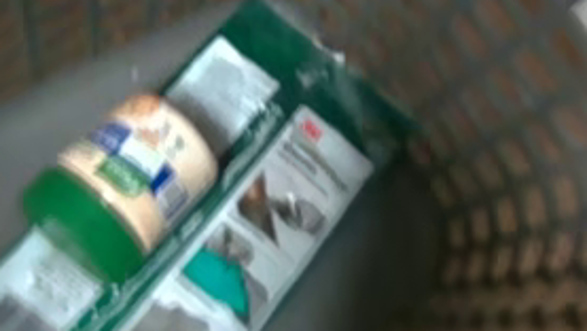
Pixel column 265, row 56 vs pixel column 564, row 58, which is nearer the lens? Answer in a sentence. Answer: Pixel column 564, row 58 is closer to the camera.
How far does the camera sit from pixel column 87, row 249? Tell me briefly. Answer: Maybe 331 millimeters.
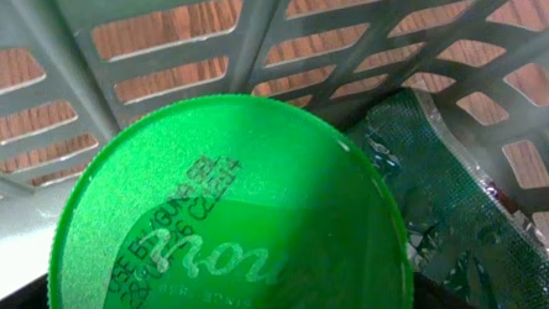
Pixel column 139, row 166 vs pixel column 493, row 300, which is nearer the lens? Answer in a sentence. Answer: Pixel column 139, row 166 is closer to the camera.
How far does the camera sit from pixel column 51, row 174? Tell me briefly. Answer: Maybe 116 millimeters.
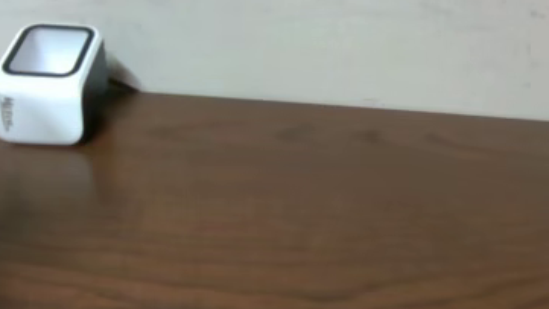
Pixel column 96, row 92 vs pixel column 257, row 187, which is nearer the lens? Answer in a sentence. Answer: Pixel column 257, row 187 is closer to the camera.
How far does the camera sit from pixel column 55, row 37? Tell me briefly. Answer: Maybe 516 millimeters.
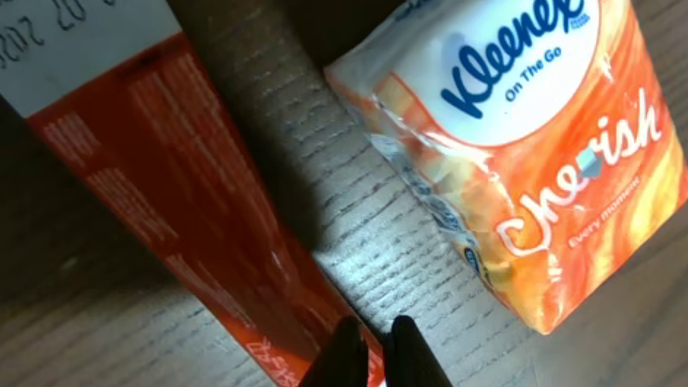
Pixel column 325, row 384 vs pixel column 660, row 105, which is nearer the lens? Answer in a sentence. Answer: Pixel column 325, row 384 is closer to the camera.
How far does the camera sit from pixel column 459, row 165? Tell me briefly. Answer: Maybe 78 millimeters.
